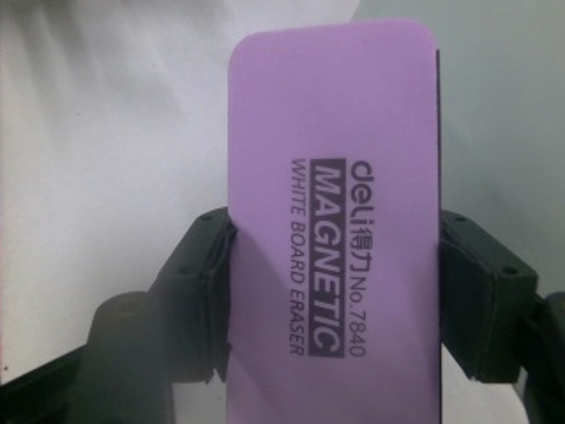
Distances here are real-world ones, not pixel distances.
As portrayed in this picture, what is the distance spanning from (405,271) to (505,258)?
1.9cm

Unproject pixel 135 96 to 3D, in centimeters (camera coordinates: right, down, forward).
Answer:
(-8.8, -6.9, 23.2)

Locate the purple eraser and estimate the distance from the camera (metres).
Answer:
[332, 219], 0.082 metres

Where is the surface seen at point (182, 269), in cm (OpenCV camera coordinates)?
(-1.9, 1.1, 7.2)

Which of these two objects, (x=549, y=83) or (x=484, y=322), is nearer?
(x=484, y=322)

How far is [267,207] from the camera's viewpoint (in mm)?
86

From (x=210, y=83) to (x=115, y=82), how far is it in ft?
0.19

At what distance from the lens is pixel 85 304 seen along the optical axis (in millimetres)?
173

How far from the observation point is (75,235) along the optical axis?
0.19 m

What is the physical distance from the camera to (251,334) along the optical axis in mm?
86

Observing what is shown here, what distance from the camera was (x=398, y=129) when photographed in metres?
0.08

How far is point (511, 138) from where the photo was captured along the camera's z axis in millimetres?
139

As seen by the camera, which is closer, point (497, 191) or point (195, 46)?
point (497, 191)

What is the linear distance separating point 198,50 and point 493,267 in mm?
235

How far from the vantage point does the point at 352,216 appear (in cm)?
8.1

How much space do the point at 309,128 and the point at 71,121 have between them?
7.55 inches

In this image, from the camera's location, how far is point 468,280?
72 millimetres

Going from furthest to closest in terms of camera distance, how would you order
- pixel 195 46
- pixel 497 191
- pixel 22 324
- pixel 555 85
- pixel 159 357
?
pixel 195 46 → pixel 22 324 → pixel 497 191 → pixel 555 85 → pixel 159 357
